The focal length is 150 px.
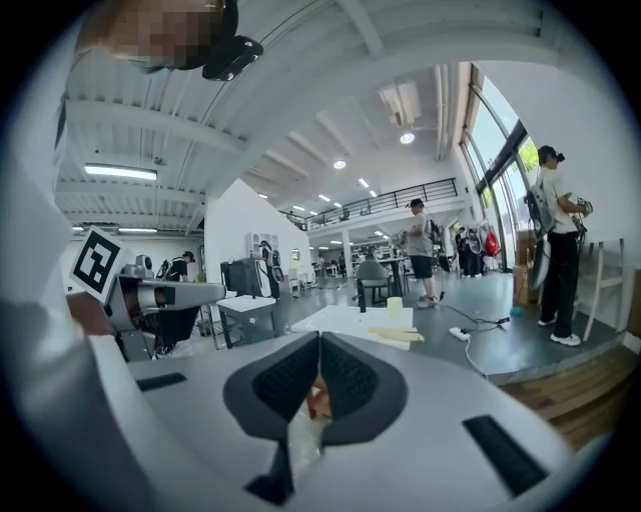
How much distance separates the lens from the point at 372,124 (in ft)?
14.816

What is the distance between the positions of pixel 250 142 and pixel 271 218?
328.9 cm

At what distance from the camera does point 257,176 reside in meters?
7.334

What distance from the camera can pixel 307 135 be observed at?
526.5 centimetres

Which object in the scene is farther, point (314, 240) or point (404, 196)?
point (314, 240)

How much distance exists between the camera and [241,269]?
266.0 centimetres

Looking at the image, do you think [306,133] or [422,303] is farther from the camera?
[306,133]

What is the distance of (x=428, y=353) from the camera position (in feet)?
3.118

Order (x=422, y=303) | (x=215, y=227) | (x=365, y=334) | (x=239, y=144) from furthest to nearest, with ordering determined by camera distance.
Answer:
(x=215, y=227) → (x=422, y=303) → (x=239, y=144) → (x=365, y=334)

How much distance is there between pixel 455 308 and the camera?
1626 millimetres

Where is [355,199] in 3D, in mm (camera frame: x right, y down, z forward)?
(1909, -3562, 8692)

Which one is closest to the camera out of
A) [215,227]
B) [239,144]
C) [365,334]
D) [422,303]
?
[365,334]

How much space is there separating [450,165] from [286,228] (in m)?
7.202

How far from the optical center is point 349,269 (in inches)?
280.76

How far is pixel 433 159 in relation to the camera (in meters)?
4.979

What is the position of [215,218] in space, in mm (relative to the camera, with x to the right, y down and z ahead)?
(-2226, -819, 2674)

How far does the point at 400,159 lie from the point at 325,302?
690.8 centimetres

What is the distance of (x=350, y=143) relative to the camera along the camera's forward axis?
5.751 m

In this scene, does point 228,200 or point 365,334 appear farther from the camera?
point 228,200

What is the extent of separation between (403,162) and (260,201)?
245.91 inches

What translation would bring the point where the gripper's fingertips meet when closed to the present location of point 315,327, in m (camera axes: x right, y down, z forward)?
(-0.036, 0.338, 0.694)

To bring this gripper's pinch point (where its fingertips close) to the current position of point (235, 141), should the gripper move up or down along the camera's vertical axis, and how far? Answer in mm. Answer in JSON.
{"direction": "up", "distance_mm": 1633}

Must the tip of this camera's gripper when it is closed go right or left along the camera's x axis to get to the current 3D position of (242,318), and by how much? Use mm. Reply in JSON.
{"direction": "left", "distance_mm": 719}

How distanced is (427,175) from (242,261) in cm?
743.3

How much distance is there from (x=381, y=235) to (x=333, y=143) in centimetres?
511.9

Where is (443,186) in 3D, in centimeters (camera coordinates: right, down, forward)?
(496.9, -298.3, 494.2)

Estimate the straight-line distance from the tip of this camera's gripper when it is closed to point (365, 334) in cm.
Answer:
66.2
